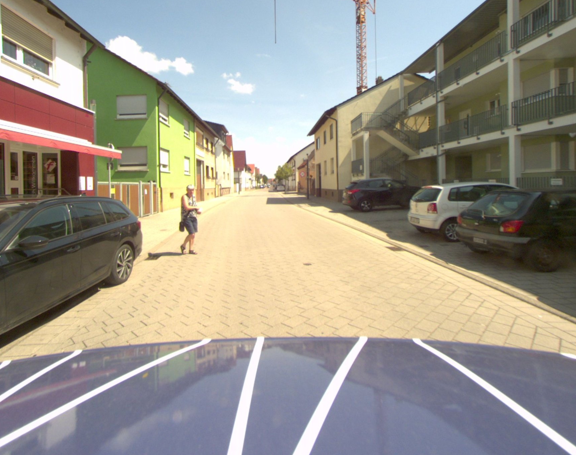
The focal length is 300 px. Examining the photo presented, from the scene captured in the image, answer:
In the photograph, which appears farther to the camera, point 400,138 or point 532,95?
point 400,138

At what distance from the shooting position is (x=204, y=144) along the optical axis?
28.2 m

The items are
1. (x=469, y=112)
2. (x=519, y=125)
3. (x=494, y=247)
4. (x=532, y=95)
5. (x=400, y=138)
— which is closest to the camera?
(x=494, y=247)

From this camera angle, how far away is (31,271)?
3.08 metres

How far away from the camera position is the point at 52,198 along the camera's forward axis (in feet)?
30.0

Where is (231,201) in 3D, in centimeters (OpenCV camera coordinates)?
(-564, -260, 2960)

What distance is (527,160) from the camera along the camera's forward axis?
14335 millimetres

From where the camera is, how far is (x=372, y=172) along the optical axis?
23266 millimetres

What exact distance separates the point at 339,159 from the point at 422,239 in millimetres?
14704

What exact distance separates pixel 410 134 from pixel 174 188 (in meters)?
17.6

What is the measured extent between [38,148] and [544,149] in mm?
17660

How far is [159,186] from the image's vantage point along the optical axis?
16.3 m

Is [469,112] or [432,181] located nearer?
[469,112]

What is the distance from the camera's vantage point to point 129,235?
5.12m

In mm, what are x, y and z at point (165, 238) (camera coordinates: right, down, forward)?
(-4052, 334, 9757)

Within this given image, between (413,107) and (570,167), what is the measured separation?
1171cm

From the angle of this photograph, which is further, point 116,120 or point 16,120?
point 116,120

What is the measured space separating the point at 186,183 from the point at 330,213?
36.8ft

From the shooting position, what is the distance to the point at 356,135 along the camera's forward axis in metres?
20.9

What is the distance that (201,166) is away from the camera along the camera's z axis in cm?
2828

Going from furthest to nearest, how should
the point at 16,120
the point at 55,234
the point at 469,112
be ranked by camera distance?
the point at 469,112 → the point at 16,120 → the point at 55,234

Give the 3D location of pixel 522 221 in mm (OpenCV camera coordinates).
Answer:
(3814, -133, 5390)

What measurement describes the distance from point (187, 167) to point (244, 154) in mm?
52907
